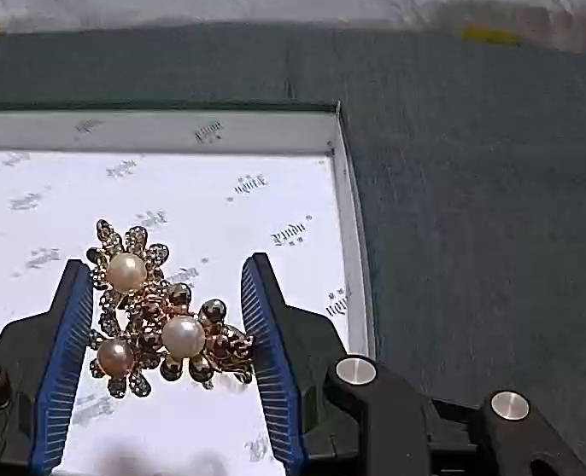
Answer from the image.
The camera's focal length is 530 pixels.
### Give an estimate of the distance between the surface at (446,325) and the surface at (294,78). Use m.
roughly 0.247 m

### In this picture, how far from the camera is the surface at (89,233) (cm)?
roughly 25.6 cm

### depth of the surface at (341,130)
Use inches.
roughly 11.0 in

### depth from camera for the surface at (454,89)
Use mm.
roughly 392 mm

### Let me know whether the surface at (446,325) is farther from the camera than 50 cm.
no

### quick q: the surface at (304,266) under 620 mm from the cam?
yes

